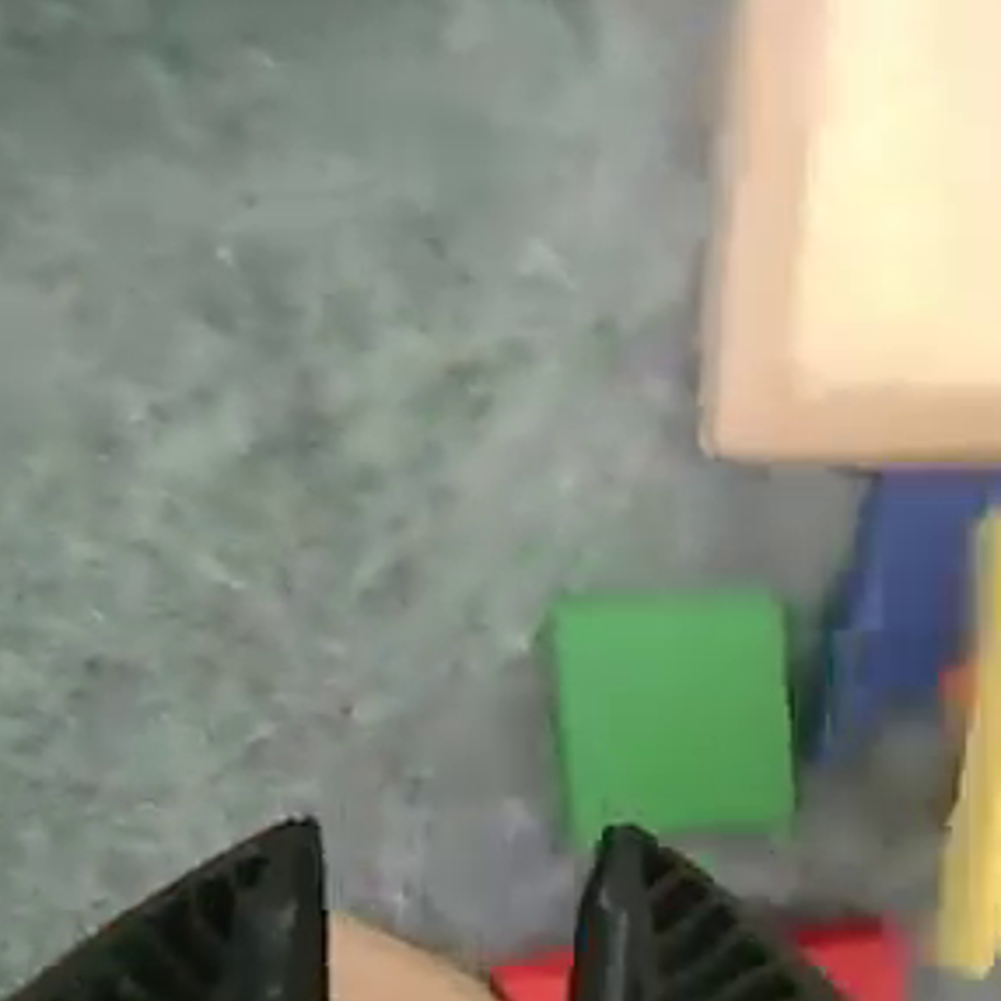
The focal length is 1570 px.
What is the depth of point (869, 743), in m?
0.26
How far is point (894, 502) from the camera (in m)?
0.23
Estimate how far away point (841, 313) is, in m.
0.23
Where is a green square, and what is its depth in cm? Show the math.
Location: (670, 684)
Edge pixels: (664, 593), (683, 830)
Size in the image = √((683 - 664)² + (830 - 593)²) = 238 px
True size ≈ 3.7 cm
Distance from the camera = focal length · true size / size in the image = 1570 · 3.7 / 238 = 24.4 cm
